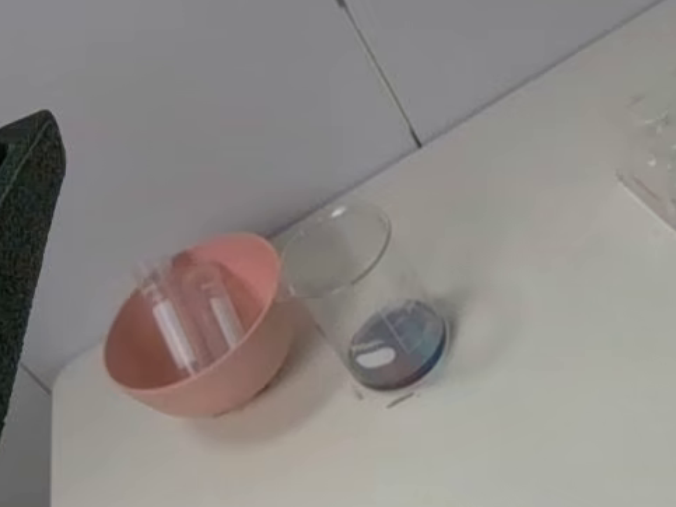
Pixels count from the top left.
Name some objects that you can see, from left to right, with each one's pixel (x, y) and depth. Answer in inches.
- pink bowl: [136, 357]; 26.4 in
- clear glass beaker: [343, 264]; 24.0 in

